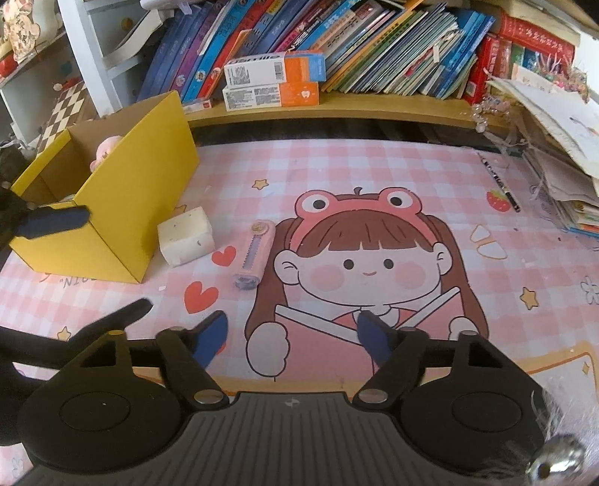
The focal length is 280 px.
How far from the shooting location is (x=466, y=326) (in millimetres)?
196

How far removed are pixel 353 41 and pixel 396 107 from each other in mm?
125

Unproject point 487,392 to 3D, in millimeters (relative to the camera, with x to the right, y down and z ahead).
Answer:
(49, 35, 49)

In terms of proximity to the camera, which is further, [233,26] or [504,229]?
[233,26]

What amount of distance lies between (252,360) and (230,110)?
367 millimetres

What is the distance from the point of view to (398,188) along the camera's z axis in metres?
0.31

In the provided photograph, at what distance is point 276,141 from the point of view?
39.5cm

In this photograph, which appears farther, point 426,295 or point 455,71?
point 455,71

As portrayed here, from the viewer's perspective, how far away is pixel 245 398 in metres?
0.06

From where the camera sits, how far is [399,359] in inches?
2.93

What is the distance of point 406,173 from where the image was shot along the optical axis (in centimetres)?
32.4

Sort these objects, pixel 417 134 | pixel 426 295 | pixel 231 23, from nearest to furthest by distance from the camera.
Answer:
1. pixel 426 295
2. pixel 231 23
3. pixel 417 134

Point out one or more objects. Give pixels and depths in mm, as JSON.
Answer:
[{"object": "yellow cardboard box", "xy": [142, 194], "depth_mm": 258}, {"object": "pink plush toy", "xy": [106, 147], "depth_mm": 242}, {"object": "pink tube-shaped case", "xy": [255, 254], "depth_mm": 248}, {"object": "white foam block", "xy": [186, 236], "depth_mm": 252}]

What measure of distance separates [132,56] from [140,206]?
30.0 centimetres

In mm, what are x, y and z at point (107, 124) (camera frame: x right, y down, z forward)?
(-279, -191, 327)

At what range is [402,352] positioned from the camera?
0.08m

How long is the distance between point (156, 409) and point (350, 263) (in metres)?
0.22

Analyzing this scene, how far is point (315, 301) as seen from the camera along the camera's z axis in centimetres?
23.0
